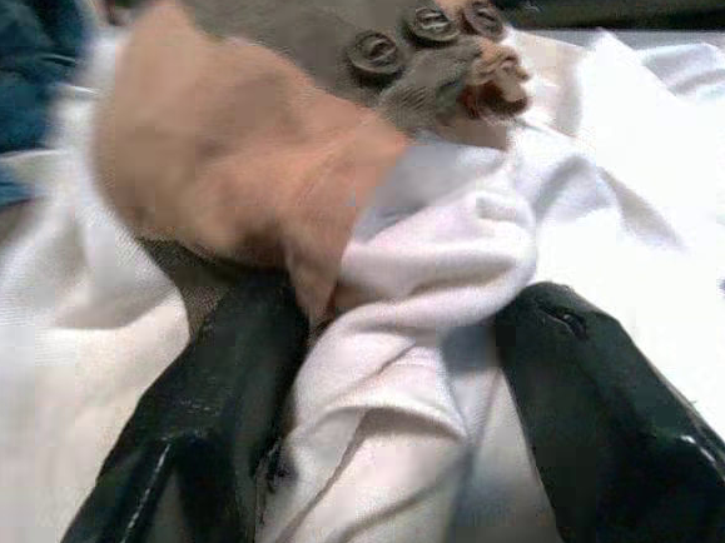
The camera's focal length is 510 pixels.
- How far does the camera sit from the point at column 64, row 379? Tell me briefly.
- The point at column 64, row 379 has a depth from the camera of 10.1 centimetres.
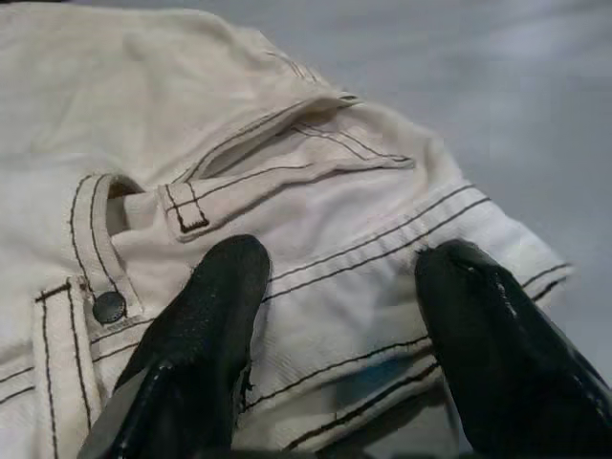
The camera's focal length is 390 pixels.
- How far does the camera sit from the point at column 32, row 425? Tell me briefly.
- The point at column 32, row 425 has a depth from the camera of 8.1 centimetres.
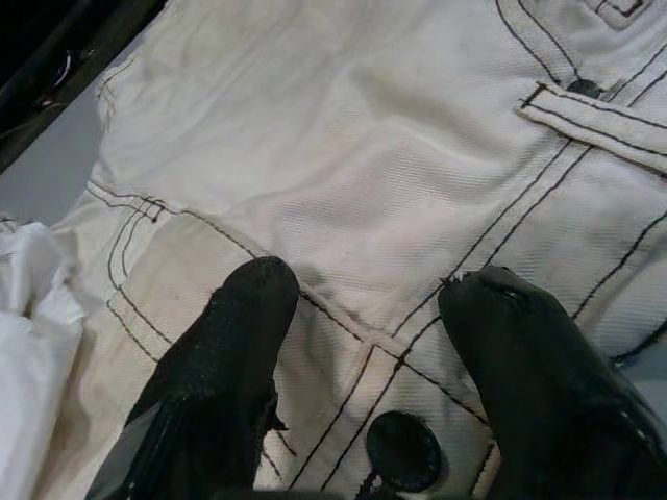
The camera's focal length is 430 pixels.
- How far does the camera sit from the point at column 244, row 359? Tell me briefly.
- The point at column 244, row 359 has a depth from the camera of 7.0 centimetres.
